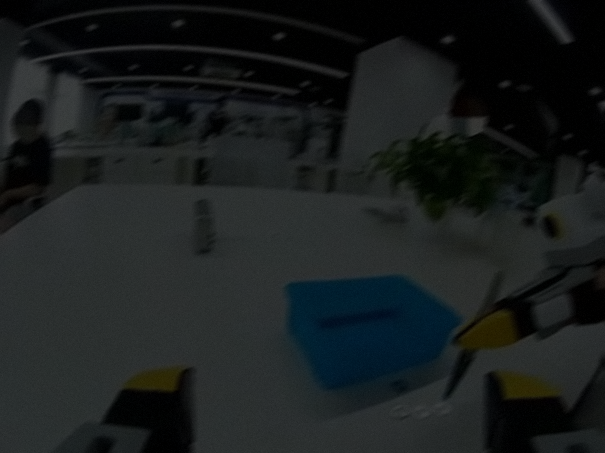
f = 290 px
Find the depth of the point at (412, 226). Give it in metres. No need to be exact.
Around 0.85 m
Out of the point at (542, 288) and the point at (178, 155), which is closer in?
The point at (542, 288)
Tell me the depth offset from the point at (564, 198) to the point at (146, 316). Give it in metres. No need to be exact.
Around 0.12 m
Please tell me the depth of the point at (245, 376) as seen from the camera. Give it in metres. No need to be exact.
Around 0.24 m
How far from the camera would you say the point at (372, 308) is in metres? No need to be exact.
Around 0.36 m
